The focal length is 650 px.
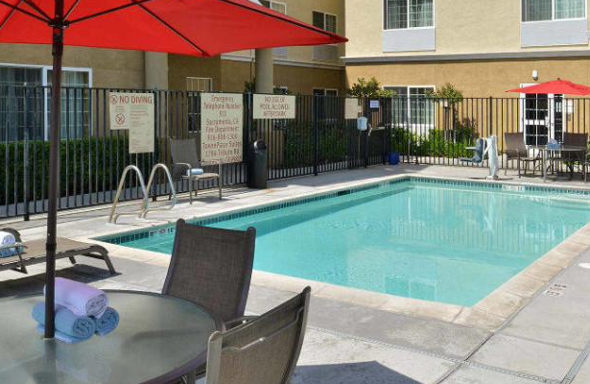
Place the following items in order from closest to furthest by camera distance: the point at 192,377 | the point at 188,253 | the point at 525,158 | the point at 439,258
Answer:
the point at 192,377 → the point at 188,253 → the point at 439,258 → the point at 525,158

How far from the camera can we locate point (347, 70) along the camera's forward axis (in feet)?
81.2

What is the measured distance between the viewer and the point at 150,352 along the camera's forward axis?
2770mm

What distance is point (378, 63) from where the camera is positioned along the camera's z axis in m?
24.1

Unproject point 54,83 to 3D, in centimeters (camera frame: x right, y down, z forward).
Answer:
(-111, -50, 306)

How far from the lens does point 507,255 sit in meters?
9.21

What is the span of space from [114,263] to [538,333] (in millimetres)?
4569

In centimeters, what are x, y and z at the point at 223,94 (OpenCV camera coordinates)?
(-141, -192, 1295)

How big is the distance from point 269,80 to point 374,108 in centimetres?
360

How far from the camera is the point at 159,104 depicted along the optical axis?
11999mm

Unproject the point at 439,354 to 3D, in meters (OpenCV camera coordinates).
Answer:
(1.01, 1.13, 4.53)

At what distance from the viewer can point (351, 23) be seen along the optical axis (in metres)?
24.4

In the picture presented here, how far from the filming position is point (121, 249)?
8.08 m

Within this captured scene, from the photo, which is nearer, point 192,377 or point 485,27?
point 192,377

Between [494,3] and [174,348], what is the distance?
21157mm

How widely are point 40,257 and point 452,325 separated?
154 inches

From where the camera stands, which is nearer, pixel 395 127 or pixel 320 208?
pixel 320 208

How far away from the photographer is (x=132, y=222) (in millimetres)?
10031

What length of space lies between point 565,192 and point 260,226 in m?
7.53

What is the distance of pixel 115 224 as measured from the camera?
986 cm

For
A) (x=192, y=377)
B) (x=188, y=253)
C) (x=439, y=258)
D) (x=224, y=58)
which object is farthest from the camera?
(x=224, y=58)

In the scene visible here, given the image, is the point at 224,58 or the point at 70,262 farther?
the point at 224,58

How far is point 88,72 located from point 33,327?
12398mm
